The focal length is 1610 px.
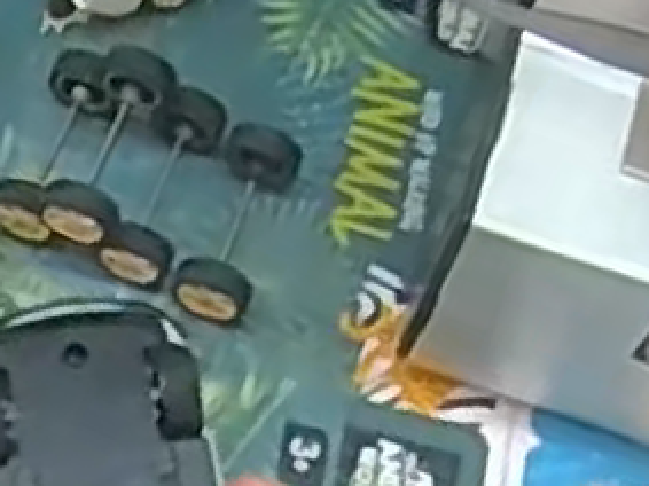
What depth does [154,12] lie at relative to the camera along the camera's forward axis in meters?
0.450

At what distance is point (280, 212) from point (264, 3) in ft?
0.222

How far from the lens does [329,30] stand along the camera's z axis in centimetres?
45.9

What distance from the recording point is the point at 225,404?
40.3cm

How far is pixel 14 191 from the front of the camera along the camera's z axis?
15.81 inches

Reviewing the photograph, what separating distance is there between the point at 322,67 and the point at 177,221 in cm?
6.6

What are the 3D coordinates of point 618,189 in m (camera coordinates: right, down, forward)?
(0.062, -0.012, 0.356)

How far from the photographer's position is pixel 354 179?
438mm

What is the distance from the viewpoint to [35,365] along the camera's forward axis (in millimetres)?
343

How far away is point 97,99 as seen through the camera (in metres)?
0.427

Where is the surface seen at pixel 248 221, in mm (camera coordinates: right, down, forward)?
(-20, -6, 426)

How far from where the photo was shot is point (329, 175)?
437 mm

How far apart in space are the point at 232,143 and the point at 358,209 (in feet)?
0.127

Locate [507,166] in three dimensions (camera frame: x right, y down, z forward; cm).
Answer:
(3.9, -1.7, 35.3)

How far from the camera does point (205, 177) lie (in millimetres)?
428
